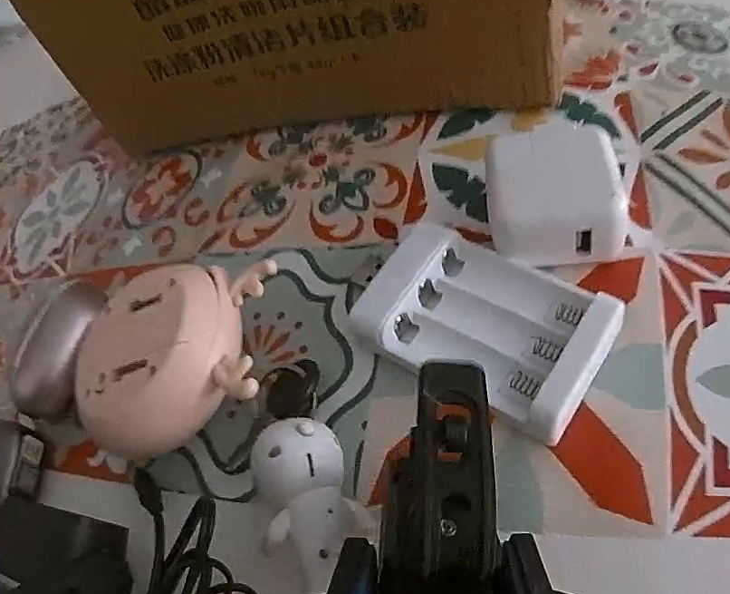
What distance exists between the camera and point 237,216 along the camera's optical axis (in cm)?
24.2

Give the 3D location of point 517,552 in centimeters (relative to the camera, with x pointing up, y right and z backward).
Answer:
(-4.8, 2.9, -9.6)

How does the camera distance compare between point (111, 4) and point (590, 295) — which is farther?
point (111, 4)

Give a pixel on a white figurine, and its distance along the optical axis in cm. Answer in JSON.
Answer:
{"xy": [306, 484], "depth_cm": 14.3}

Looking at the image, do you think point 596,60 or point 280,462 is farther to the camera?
point 596,60

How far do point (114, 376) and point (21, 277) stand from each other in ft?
0.577

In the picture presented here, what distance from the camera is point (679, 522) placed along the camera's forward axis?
126 mm

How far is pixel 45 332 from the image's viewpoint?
0.208 m

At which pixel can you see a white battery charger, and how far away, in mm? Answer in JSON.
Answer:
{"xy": [487, 330], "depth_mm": 168}

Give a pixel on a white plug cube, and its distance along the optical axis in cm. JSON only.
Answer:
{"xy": [555, 194], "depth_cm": 16.3}

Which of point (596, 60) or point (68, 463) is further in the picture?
point (596, 60)

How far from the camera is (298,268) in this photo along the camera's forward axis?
0.215 metres

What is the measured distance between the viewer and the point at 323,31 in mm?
209

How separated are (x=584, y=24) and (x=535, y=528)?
0.837ft

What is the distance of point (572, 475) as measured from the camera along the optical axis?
14.3 centimetres

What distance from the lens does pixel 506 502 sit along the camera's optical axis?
14.5 centimetres

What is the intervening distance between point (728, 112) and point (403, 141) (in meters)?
0.146

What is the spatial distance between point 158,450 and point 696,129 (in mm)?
239

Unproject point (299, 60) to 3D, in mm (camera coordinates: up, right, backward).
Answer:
(102, -30, -223)

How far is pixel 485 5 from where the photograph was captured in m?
0.184
